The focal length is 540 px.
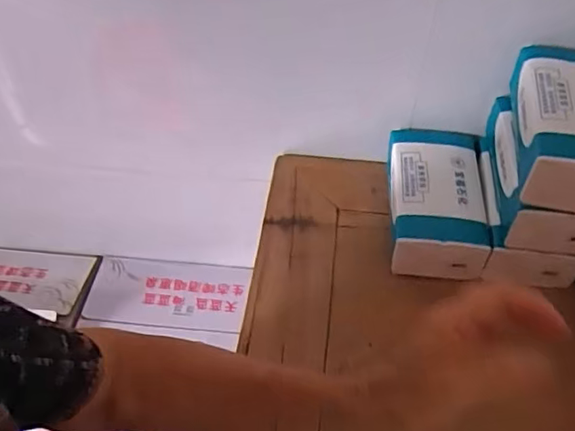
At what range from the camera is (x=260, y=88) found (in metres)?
1.546

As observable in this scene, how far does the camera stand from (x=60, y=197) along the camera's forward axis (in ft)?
2.766

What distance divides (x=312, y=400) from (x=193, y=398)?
0.081 m

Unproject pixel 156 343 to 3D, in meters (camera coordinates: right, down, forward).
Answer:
(-0.090, 0.088, 0.375)

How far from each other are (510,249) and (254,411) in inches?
11.10

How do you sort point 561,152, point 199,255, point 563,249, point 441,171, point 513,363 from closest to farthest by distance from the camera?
point 513,363 → point 561,152 → point 563,249 → point 441,171 → point 199,255

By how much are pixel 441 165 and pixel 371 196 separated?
3.53 inches

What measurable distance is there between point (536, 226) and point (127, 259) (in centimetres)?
62.1

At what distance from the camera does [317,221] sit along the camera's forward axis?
0.584 metres

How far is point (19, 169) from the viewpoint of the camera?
0.839 meters

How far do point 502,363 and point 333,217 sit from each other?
0.310 metres

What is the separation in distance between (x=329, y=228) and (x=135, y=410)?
0.283 m

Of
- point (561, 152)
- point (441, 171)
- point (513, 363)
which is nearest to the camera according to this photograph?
point (513, 363)

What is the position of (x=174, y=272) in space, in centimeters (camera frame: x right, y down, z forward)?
(-17.6, 8.9, 86.0)

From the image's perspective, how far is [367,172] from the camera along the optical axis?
62.9 cm

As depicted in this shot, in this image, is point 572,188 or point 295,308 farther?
point 295,308

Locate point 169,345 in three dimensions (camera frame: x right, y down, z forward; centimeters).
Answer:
(-8.1, 8.9, 37.4)

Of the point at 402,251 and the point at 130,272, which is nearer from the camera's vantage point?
the point at 402,251

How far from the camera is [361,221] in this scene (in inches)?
23.07

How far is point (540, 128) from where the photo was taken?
1.399 ft

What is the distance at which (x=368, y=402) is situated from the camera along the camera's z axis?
319mm

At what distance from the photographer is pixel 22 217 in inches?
33.39

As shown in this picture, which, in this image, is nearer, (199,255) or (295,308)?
(295,308)
